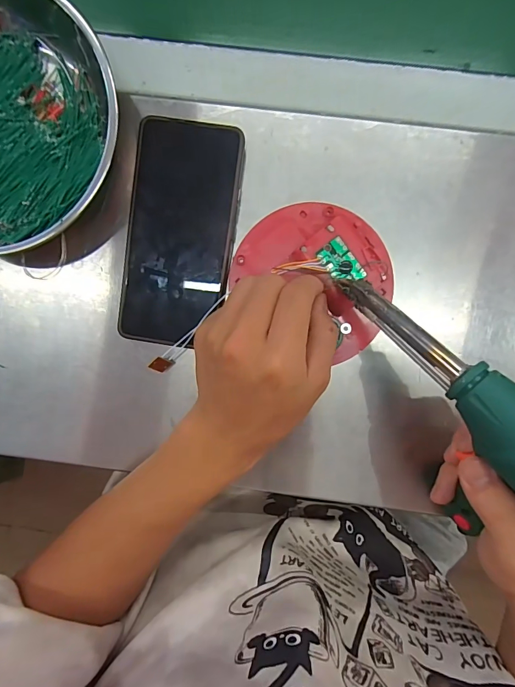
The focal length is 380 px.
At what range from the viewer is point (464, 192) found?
11.70 inches

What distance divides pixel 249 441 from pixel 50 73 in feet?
1.034

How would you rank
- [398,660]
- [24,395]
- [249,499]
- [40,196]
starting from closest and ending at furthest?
[398,660]
[40,196]
[24,395]
[249,499]

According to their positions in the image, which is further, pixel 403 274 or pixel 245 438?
pixel 403 274

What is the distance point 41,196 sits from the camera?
28.0 centimetres

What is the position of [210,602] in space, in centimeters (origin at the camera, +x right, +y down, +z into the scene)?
(-3.4, 18.9, 27.0)

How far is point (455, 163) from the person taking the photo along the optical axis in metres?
0.293

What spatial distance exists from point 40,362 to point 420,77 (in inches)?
14.42

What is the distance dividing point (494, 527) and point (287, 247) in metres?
0.221

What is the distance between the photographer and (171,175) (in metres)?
0.288

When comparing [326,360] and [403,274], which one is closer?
[326,360]

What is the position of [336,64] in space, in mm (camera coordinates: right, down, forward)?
(58, -206, 290)

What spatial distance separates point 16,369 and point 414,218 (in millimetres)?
341

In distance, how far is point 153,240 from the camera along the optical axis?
29.2 centimetres

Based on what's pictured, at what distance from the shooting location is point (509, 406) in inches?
7.42

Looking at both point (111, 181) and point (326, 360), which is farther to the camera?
point (111, 181)

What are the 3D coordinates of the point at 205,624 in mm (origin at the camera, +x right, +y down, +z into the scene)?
(-36, 197, 259)

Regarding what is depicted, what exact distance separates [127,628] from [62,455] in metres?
0.145

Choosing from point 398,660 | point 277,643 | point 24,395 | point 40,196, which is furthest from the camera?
point 24,395

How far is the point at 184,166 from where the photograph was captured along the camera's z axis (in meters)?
0.287

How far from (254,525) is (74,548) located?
0.148 metres

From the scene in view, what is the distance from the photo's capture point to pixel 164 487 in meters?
0.260

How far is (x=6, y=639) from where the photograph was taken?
0.214 m
